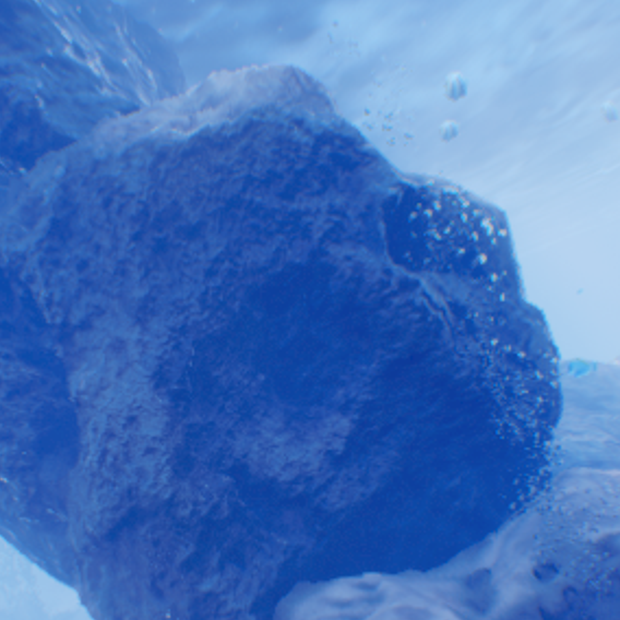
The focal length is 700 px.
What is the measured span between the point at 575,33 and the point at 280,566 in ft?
61.4

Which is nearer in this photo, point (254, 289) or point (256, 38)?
point (254, 289)

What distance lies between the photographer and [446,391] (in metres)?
9.45

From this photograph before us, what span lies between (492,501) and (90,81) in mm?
8298

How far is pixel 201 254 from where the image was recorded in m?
9.14

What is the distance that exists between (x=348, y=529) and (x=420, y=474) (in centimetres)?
130

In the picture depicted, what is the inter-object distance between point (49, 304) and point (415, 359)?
484 cm

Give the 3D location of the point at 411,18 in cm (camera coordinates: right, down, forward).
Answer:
(205, -612, 1717)

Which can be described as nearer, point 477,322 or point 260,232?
point 260,232

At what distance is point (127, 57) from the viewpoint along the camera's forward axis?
11777 millimetres

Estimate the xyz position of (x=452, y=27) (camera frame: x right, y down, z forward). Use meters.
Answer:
(3.17, -6.35, 18.48)

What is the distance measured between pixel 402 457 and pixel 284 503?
5.78ft

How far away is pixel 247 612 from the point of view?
834cm

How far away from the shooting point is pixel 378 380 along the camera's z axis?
9461 millimetres

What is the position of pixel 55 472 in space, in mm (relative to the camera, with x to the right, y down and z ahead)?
(-3567, 2278, 9176)

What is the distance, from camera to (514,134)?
30.0 m

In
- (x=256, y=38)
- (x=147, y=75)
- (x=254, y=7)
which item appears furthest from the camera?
(x=256, y=38)

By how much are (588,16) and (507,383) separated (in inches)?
584

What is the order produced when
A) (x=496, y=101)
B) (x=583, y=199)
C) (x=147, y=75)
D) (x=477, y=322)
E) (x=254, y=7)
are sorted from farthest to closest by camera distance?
(x=583, y=199) → (x=496, y=101) → (x=254, y=7) → (x=147, y=75) → (x=477, y=322)

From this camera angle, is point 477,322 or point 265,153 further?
point 477,322

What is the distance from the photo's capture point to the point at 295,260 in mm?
9212

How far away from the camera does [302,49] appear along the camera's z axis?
16.4m

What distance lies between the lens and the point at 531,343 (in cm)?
1038
